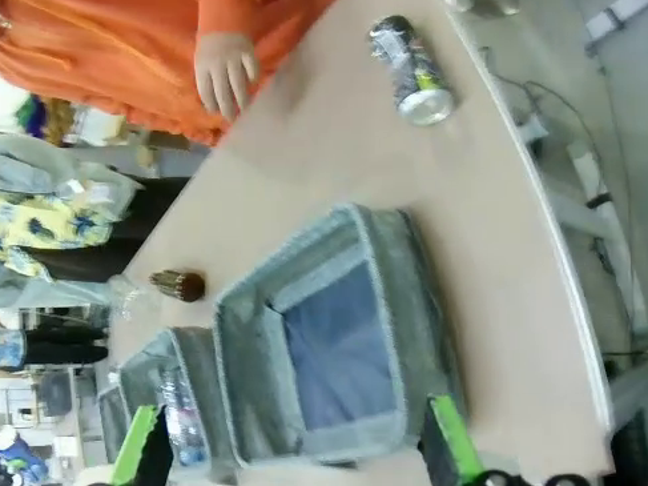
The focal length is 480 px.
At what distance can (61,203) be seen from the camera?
1193 mm

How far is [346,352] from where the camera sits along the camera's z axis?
0.52m

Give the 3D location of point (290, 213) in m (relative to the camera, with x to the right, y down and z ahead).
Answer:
(-0.044, -0.039, 0.633)

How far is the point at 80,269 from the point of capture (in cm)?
128.8

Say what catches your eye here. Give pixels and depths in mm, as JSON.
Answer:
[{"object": "black can", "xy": [411, 68], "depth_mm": 422}]

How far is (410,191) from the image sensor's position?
47.5cm

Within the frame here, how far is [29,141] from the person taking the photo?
3.857ft

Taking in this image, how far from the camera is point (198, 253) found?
0.84 metres

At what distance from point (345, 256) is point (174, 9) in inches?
16.88

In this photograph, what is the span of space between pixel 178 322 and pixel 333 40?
0.60m

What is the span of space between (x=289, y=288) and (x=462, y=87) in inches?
12.53

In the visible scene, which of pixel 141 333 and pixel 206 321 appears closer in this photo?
pixel 206 321

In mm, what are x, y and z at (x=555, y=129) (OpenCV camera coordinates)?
(661, -327, 1232)

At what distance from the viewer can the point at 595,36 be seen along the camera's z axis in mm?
1088

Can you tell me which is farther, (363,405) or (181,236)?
(181,236)

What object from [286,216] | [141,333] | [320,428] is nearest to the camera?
[320,428]

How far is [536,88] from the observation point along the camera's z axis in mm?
1267

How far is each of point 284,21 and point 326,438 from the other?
0.59 m
